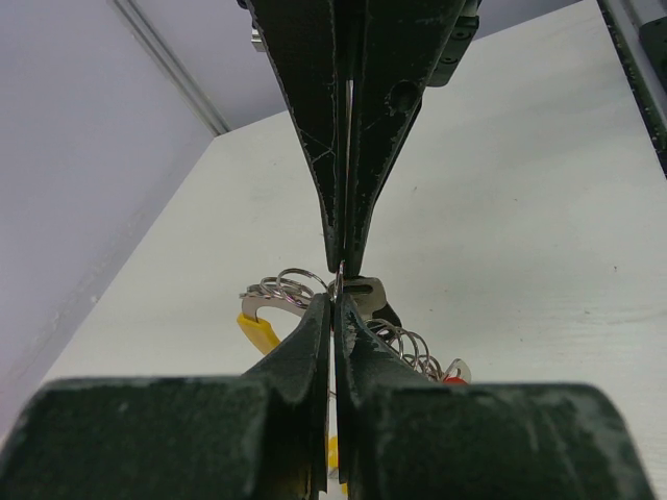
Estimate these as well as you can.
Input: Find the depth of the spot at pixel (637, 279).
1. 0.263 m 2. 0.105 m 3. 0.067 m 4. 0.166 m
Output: 1
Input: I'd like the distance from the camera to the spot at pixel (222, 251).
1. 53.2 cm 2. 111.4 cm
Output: 1
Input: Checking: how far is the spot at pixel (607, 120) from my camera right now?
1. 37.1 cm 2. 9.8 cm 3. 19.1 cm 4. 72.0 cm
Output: 1
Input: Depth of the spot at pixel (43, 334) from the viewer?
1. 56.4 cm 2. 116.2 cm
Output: 1
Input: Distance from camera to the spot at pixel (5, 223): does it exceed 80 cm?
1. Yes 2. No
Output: 2
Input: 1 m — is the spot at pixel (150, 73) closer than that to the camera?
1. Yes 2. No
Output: 1
